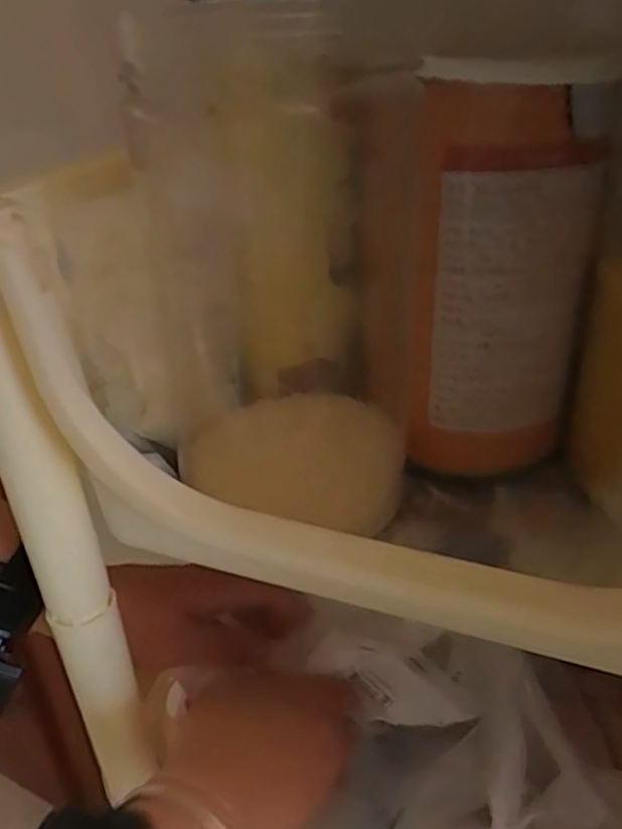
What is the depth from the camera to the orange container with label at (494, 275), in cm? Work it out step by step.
Edges: (515, 77), (496, 474)
True span parallel to the image plane ≈ 16.7 cm
Apparent span = √((515 - 496)² + (474 - 77)²) = 397 px
Focal length ≈ 660 px
Distance = focal length × true span / apparent span = 660 × 16.7 / 397 = 27.8 cm
